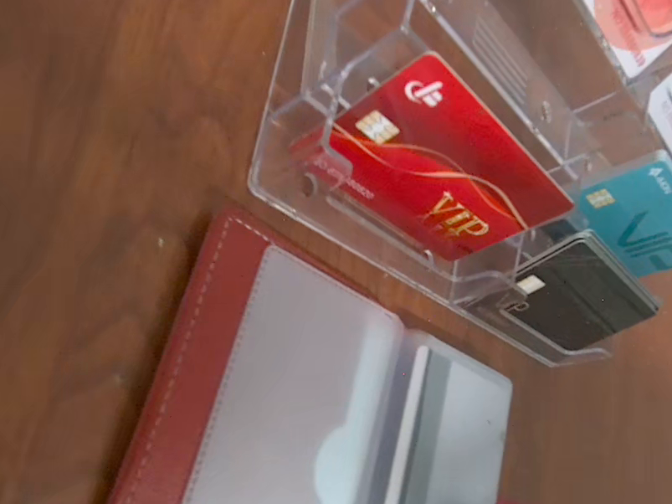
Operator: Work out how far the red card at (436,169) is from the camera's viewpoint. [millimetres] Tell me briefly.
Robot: Depth: 178 mm.
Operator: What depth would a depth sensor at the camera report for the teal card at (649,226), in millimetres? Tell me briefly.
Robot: Estimated at 231 mm.
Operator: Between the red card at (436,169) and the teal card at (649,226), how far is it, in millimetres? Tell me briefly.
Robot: 116 mm
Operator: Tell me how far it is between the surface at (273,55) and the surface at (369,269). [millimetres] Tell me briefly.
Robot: 72 mm
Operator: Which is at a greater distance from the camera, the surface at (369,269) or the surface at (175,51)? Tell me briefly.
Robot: The surface at (369,269), by depth.
